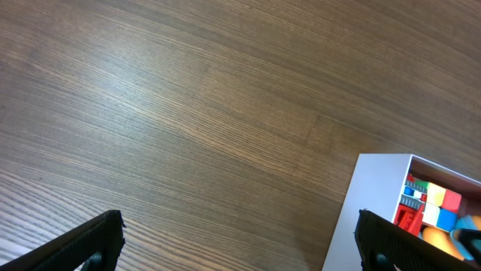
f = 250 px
left/right shift for the small colour cube at (446,219) ... 25.8 cm to the right
the small colour cube at (446,219) forward separation from the fingertips along the gripper's axis ... 15.5 cm
